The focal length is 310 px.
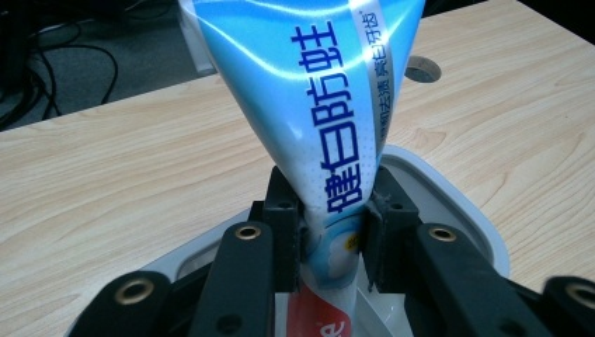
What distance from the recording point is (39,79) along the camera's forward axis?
119.4cm

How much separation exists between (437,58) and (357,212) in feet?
1.146

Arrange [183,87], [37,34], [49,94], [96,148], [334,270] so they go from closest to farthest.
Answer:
[334,270] < [96,148] < [183,87] < [49,94] < [37,34]

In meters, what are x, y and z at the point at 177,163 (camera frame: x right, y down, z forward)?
(-0.104, -0.005, 0.262)

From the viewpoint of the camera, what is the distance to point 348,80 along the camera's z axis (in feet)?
0.237

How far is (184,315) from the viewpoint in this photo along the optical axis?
0.064 meters

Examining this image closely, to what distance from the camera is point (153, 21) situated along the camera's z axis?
145.8cm

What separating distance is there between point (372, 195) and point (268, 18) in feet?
0.179

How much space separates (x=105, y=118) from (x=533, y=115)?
432 mm

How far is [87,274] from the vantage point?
208 mm

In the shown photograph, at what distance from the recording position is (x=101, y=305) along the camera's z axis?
54mm

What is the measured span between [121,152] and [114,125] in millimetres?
35

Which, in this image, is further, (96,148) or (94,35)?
(94,35)

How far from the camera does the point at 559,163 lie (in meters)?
0.284

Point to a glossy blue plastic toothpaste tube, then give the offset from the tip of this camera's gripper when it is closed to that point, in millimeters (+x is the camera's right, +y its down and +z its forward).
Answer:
(309, 106), offset (-7, -22, -42)

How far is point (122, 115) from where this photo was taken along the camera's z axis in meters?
0.289

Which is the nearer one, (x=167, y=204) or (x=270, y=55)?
(x=270, y=55)

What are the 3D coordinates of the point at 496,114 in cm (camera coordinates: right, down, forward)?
(20.7, -5.7, 31.6)
